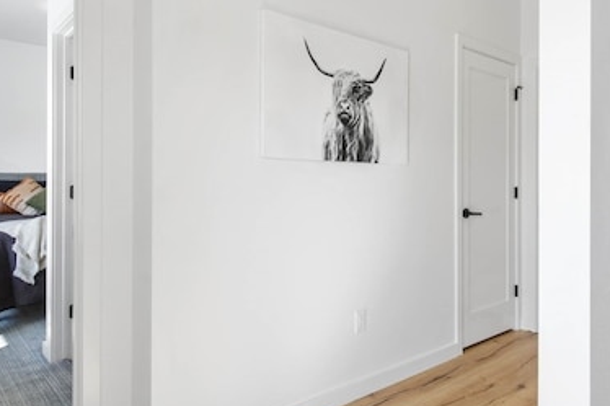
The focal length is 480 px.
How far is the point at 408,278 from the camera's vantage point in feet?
9.29

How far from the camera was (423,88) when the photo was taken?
2876 mm

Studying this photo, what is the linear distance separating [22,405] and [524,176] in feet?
11.6

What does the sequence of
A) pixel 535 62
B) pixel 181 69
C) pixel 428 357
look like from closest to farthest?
1. pixel 181 69
2. pixel 428 357
3. pixel 535 62

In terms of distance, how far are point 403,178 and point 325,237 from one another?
0.69 meters

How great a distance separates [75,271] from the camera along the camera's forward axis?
1.91m

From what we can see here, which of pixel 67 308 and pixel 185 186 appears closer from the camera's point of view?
pixel 185 186

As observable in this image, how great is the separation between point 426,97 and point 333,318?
57.5 inches

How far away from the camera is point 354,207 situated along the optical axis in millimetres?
2529

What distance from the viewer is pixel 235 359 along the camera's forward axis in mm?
2091

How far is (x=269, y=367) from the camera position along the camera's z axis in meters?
2.21

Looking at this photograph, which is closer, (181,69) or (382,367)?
(181,69)

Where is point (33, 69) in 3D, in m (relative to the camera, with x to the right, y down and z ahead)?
(-3.19, -1.59, 5.63)

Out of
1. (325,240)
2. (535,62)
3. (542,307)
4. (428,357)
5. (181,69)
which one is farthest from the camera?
(535,62)

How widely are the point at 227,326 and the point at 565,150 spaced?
1518mm

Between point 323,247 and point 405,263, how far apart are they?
26.1 inches

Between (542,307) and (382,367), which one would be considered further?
(382,367)

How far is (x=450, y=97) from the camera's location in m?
3.06

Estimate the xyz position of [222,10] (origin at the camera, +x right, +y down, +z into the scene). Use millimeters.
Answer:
(-343, -811, 1963)

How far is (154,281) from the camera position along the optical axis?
1851 mm

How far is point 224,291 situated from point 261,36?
1118 mm

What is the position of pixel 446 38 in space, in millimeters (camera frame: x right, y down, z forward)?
(918, -1071, 2990)

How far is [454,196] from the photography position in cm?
310
